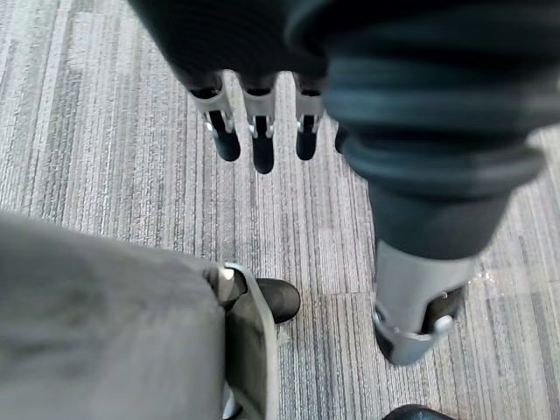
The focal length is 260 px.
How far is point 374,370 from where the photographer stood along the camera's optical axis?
0.415 meters

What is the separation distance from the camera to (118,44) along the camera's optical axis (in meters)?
0.422

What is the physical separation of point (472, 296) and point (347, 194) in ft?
0.983

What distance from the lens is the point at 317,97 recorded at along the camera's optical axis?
12.5cm

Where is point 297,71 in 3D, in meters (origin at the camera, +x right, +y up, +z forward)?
(0.003, 0.041, 0.074)

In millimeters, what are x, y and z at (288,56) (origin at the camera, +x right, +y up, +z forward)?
(0, 40, 66)

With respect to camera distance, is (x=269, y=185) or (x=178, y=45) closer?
(x=178, y=45)

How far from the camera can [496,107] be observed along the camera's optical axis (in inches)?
1.65

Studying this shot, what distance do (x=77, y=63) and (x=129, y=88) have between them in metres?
0.083

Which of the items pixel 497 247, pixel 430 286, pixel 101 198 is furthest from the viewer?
pixel 497 247

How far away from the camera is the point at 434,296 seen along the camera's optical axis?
6.3cm

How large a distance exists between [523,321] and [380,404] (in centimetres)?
34.4

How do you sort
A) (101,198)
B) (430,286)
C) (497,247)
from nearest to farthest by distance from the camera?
(430,286), (101,198), (497,247)

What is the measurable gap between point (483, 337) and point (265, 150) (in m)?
0.546

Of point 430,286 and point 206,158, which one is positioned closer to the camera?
point 430,286

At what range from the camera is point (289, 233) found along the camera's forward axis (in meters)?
0.425

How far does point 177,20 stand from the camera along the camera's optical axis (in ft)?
0.204

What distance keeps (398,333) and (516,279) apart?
62.7 cm

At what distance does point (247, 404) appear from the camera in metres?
0.085

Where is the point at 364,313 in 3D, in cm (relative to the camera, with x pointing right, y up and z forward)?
(12.4, -15.6, 42.9)

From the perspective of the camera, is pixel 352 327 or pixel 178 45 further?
pixel 352 327

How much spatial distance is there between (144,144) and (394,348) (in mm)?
431

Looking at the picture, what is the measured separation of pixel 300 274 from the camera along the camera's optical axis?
41.5cm
